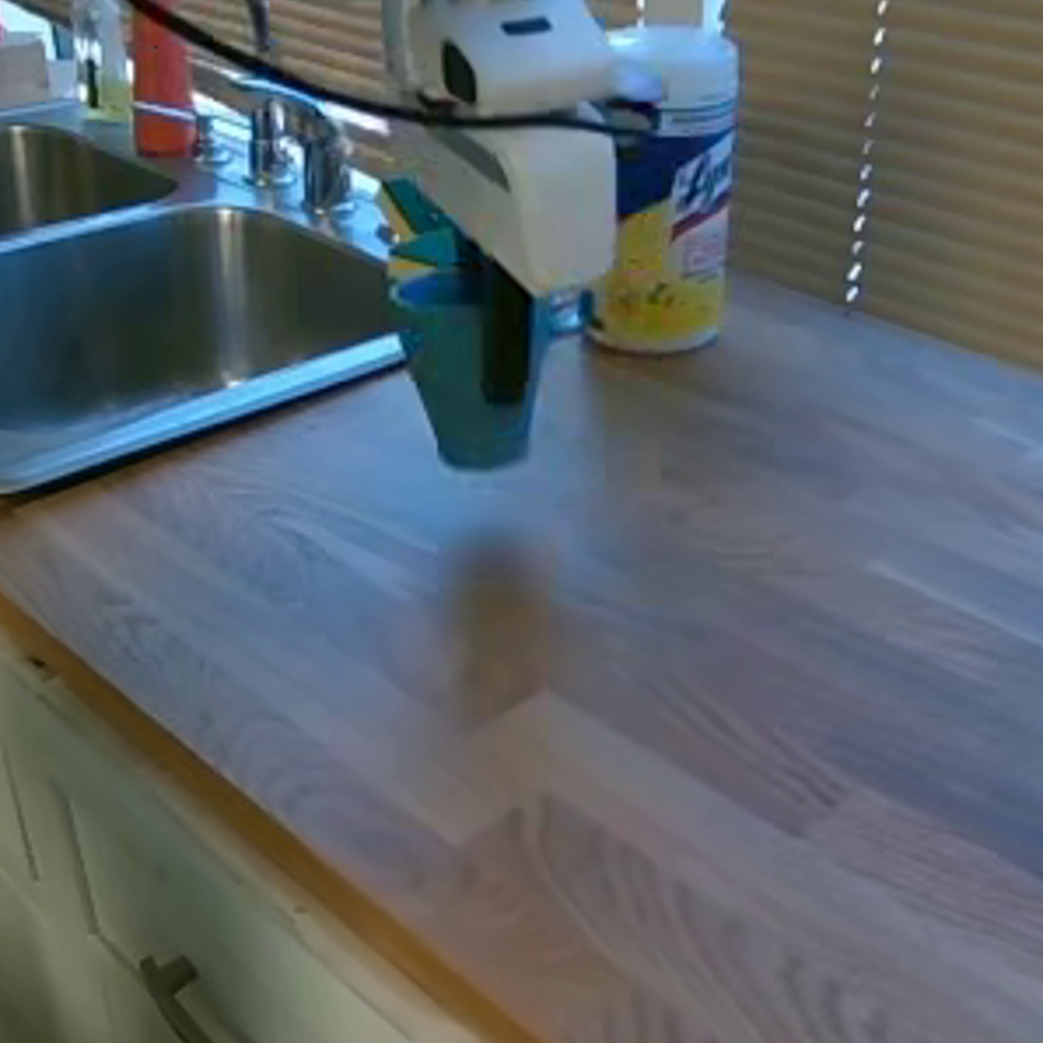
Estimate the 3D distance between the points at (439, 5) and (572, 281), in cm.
12.8
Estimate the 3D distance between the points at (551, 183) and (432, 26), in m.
0.085
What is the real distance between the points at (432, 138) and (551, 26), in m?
0.114
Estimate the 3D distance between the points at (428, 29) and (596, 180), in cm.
9.6
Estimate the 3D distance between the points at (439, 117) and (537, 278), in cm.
9.7
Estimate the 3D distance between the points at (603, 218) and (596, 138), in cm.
3.3
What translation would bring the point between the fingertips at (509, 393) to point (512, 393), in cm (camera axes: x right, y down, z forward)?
0.2, 0.1, -1.0
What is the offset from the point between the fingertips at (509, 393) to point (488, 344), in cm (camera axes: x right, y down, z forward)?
-1.0, -2.2, -2.7
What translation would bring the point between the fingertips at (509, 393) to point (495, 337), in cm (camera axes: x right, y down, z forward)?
-0.6, -2.4, -4.0
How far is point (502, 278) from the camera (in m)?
0.672
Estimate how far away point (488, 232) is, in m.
0.639
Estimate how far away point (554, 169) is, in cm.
57.4
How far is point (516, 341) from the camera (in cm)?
70.2
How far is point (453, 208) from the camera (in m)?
0.677
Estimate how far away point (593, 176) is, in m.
0.581
